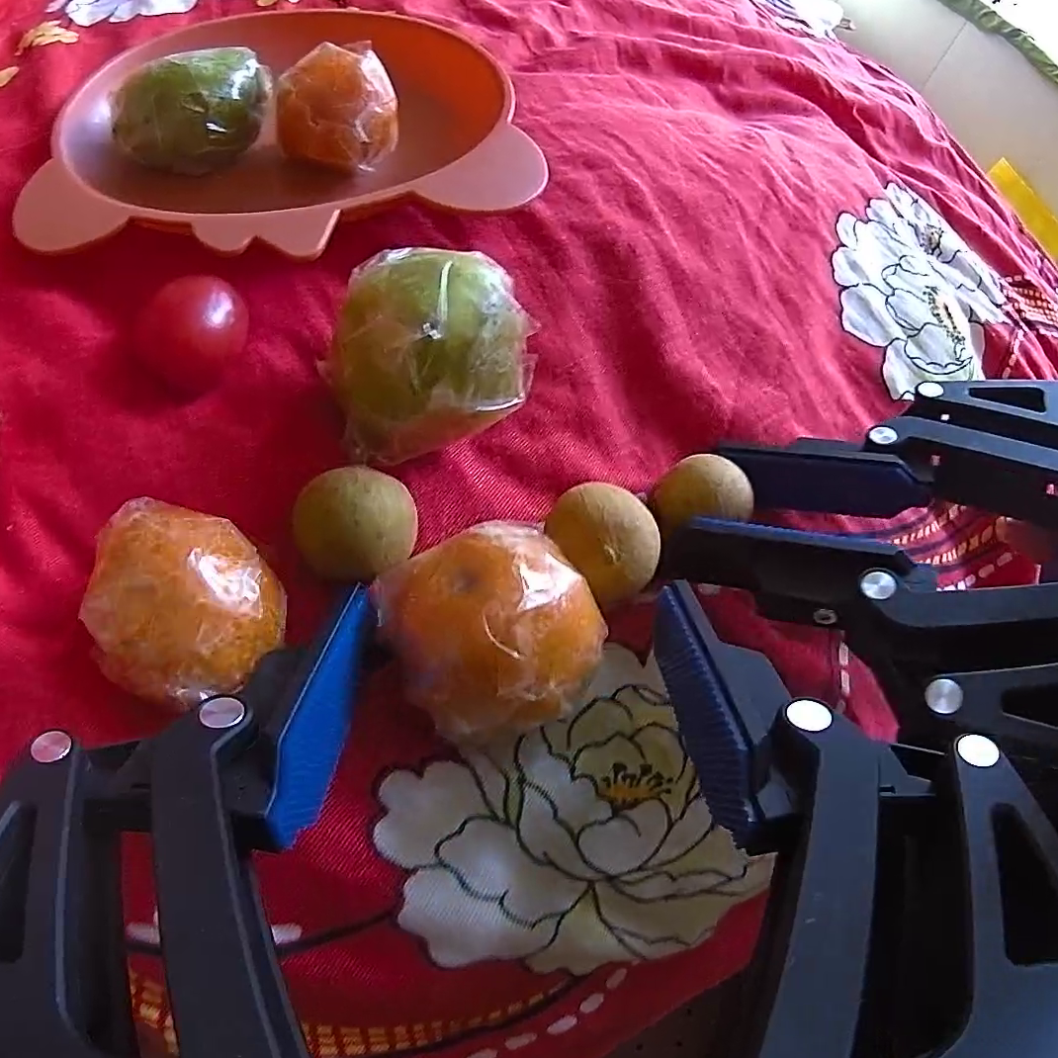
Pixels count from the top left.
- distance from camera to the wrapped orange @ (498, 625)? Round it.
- ~10 cm
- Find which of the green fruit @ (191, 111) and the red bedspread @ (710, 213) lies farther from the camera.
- the red bedspread
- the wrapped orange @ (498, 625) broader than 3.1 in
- no
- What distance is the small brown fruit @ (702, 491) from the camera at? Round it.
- ~14 cm
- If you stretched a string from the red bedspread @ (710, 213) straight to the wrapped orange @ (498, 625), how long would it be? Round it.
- ~16 cm
